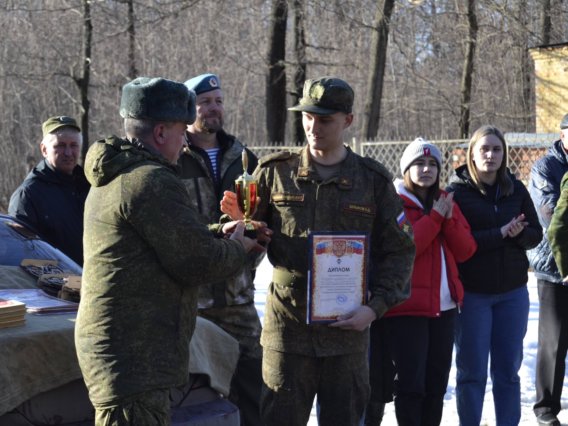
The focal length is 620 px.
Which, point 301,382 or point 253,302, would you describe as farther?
point 253,302

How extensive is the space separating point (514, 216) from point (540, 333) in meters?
1.03

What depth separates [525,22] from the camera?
1645 cm

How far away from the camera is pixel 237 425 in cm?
287

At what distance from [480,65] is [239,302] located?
1987 centimetres

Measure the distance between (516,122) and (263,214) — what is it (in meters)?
18.7

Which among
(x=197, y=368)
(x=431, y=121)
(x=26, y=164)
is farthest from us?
(x=431, y=121)

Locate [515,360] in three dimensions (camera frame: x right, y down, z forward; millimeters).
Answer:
(1488, 946, 3992)

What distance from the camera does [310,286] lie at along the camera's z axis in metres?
2.70

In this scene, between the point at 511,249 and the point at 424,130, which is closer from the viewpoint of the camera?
the point at 511,249

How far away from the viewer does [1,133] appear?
17785 mm

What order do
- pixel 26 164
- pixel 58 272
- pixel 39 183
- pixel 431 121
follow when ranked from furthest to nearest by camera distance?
pixel 431 121 → pixel 26 164 → pixel 39 183 → pixel 58 272

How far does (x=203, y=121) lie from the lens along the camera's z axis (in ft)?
12.4

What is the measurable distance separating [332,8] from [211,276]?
569 inches

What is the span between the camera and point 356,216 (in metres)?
2.87

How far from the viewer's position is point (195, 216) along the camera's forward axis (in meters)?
2.24

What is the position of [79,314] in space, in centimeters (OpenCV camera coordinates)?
(-76, 38, 229)

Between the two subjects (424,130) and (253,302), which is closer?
(253,302)

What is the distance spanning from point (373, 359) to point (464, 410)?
0.66m

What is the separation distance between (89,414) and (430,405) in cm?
209

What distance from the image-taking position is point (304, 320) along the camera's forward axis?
285 centimetres

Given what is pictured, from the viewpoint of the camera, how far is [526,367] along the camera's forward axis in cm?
533

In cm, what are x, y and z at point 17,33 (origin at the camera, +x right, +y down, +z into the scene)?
(-769, -519, 1779)
